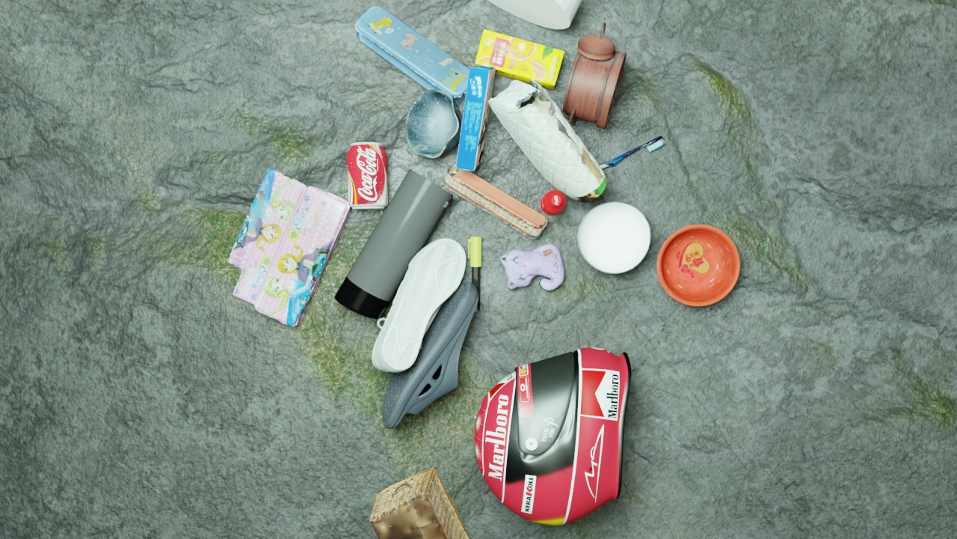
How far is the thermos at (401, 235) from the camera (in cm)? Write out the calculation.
Opposite edges: (431, 182), (353, 312)
Physical size parallel to the image plane ~ 24.5 cm
Apparent size = sqrt((431 - 353)**2 + (312 - 182)**2) = 152 px
Focal length ~ 690 px
Distance = focal length * physical size / apparent size = 690 * 24.5 / 152 = 111.2 cm
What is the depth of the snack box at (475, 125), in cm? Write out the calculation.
Opposite edges: (483, 66), (466, 170)
Physical size parallel to the image plane ~ 16.5 cm
Apparent size = sqrt((483 - 466)**2 + (170 - 66)**2) = 105 px
Distance = focal length * physical size / apparent size = 690 * 16.5 / 105 = 108.4 cm
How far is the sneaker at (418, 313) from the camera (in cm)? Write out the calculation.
Opposite edges: (454, 239), (378, 369)
Physical size parallel to the image plane ~ 24.1 cm
Apparent size = sqrt((454 - 378)**2 + (369 - 239)**2) = 151 px
Distance = focal length * physical size / apparent size = 690 * 24.1 / 151 = 110.1 cm
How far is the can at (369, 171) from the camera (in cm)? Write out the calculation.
Opposite edges: (366, 141), (368, 209)
Physical size parallel to the image plane ~ 11.0 cm
Apparent size = sqrt((368 - 366)**2 + (209 - 141)**2) = 68 px
Distance = focal length * physical size / apparent size = 690 * 11.0 / 68 = 111.6 cm
